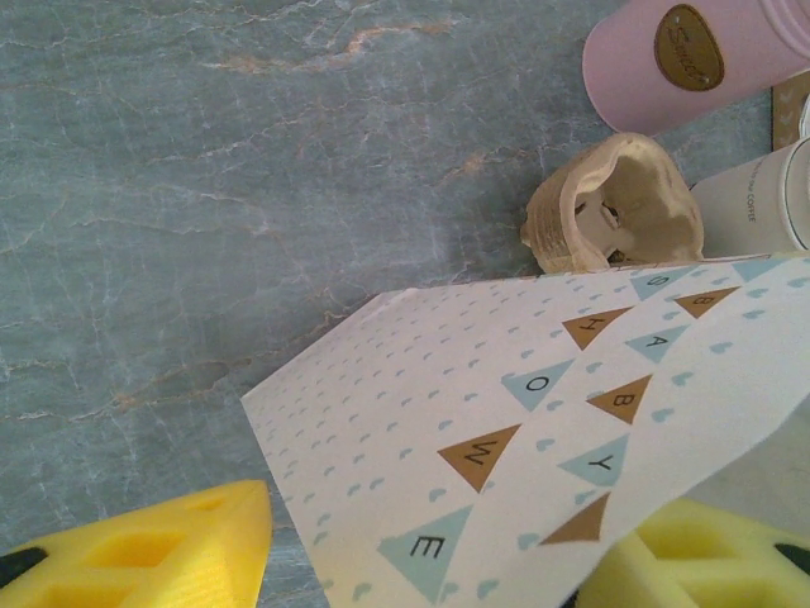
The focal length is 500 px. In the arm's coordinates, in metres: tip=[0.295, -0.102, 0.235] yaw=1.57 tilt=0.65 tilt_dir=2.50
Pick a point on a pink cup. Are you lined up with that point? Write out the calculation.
Pink cup: at (665, 62)
Going straight down, the gripper lands at: (393, 481)
Gap right in the picture ≈ 0.261 m
Gap up in the picture ≈ 0.210 m
Picture right, in the arm's axes = (cos(yaw), sin(yaw)) = (cos(1.57), sin(1.57)) = (0.001, 1.000)
Picture up, in the arm's axes = (-sin(yaw), cos(yaw)) = (-1.000, 0.001)
Move = gap right · picture right + gap up · picture up = 0.261 · (0.001, 1.000) + 0.210 · (-1.000, 0.001) = (-0.210, 0.261) m
Goal = tip + move = (0.295, -0.102) + (-0.210, 0.261) = (0.085, 0.159) m
Length of the move = √((-0.210)² + 0.261²) = 0.335 m
Lined up (within 0.02 m)? 0.335 ≥ 0.02, so no
